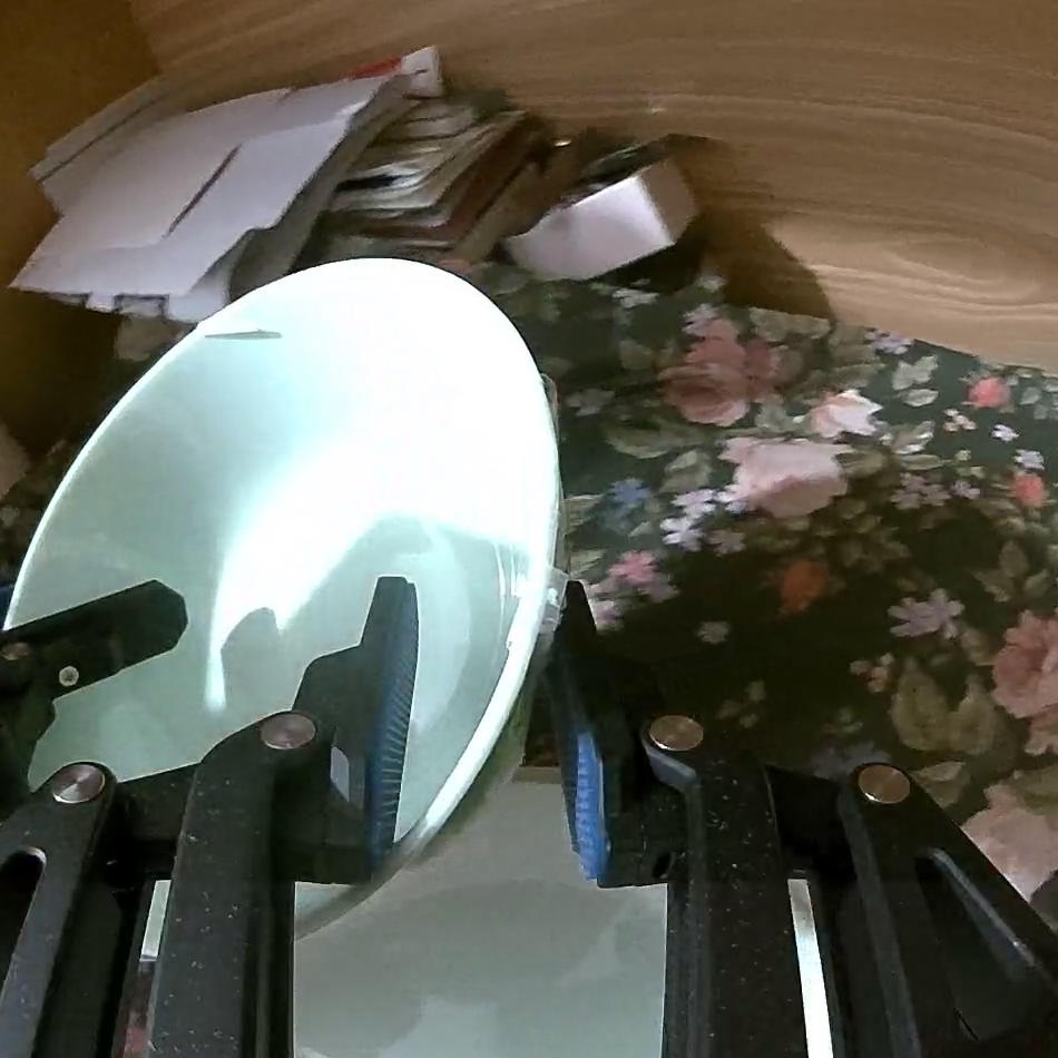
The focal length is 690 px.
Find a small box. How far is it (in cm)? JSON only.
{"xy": [603, 222], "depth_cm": 27.7}
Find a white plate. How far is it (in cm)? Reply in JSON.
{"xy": [491, 957], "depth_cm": 16.8}
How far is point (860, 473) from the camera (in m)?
0.26
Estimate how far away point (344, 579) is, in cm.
16.0
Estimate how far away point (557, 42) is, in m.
0.29
